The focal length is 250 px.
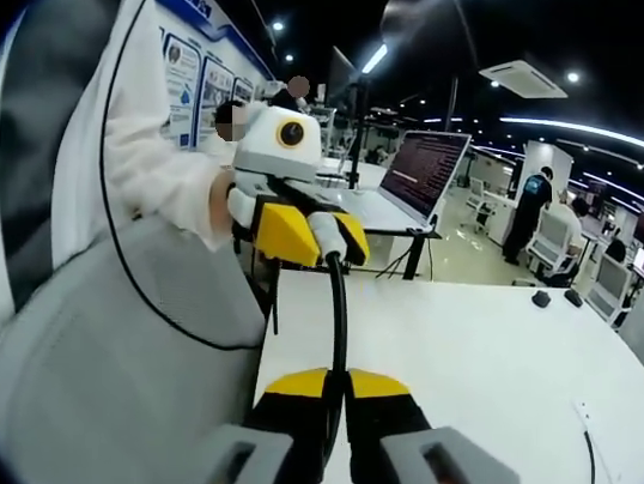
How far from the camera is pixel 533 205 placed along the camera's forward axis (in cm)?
222.7

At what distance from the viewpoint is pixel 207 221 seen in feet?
0.880

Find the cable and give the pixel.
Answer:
(338, 316)

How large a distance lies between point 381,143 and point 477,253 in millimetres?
2879

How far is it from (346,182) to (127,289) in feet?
4.607

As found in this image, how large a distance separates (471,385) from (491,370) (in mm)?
67

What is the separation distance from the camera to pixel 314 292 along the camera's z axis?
53.0 cm

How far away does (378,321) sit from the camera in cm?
46.3

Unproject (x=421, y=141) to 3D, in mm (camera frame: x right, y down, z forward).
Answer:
(286, -298, 658)

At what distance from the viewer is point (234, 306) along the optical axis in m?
0.357

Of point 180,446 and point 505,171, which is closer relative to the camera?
point 180,446

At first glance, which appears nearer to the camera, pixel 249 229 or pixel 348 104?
pixel 249 229

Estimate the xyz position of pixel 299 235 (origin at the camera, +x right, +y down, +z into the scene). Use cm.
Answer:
(-1.2, -0.4, 13.3)

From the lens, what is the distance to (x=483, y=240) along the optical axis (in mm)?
3516

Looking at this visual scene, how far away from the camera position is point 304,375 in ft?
0.324

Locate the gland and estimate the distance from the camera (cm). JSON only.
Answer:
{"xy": [327, 239], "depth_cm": 13.5}

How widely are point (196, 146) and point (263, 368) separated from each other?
2.589 m

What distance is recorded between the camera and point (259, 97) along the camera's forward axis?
383.0 centimetres

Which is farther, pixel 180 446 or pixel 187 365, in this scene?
pixel 187 365
